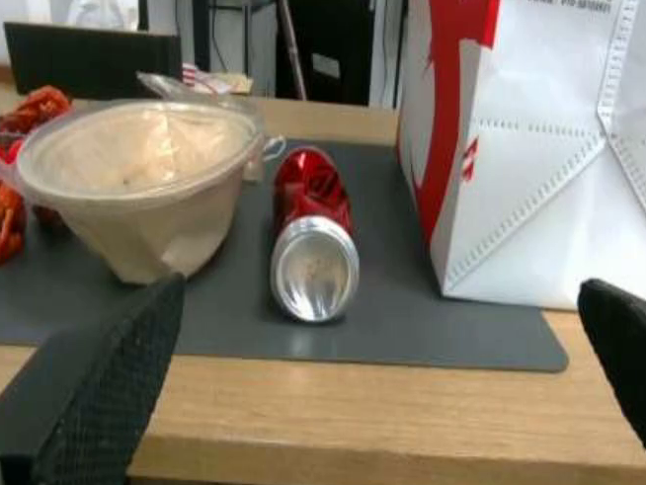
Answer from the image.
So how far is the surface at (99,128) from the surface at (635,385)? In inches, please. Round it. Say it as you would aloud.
Sixteen inches
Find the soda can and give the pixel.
(313,237)
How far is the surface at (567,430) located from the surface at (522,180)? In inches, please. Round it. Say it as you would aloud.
Five inches
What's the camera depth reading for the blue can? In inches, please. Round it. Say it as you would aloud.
No blue can visible
